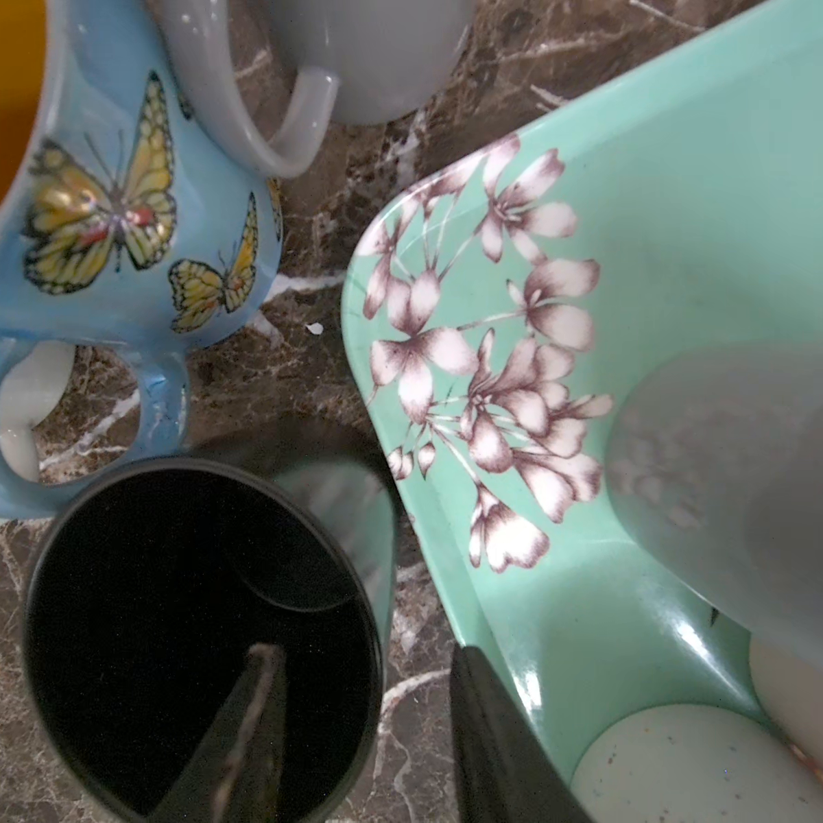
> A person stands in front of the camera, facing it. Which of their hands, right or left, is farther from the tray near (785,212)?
Right
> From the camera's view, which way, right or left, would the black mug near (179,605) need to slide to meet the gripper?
Right
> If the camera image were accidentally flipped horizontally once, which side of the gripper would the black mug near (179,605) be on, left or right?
Right
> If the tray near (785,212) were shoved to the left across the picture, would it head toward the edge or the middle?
The middle
